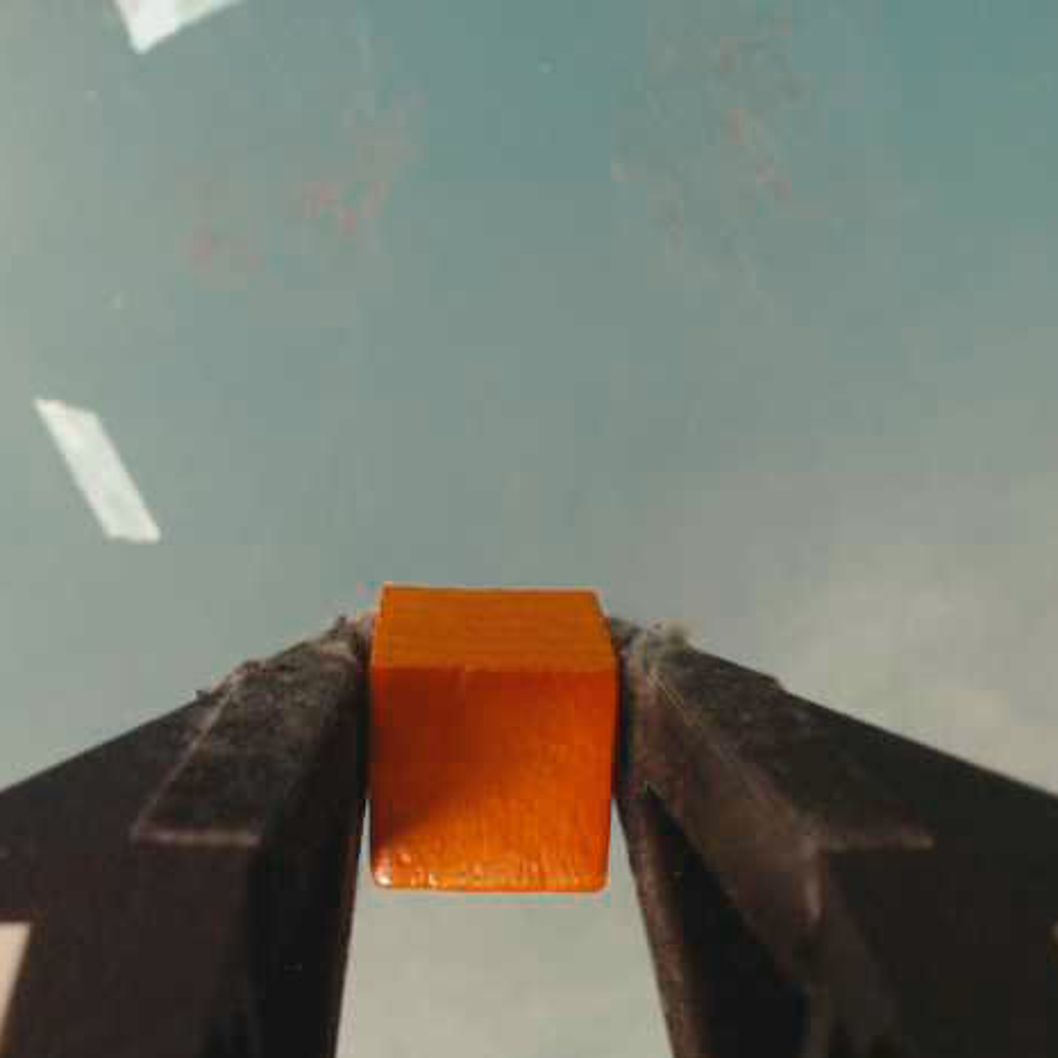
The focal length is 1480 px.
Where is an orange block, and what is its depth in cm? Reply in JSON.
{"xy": [491, 682], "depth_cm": 12.4}
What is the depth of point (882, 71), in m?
0.288
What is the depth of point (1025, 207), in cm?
29.6
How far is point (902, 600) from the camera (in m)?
0.323
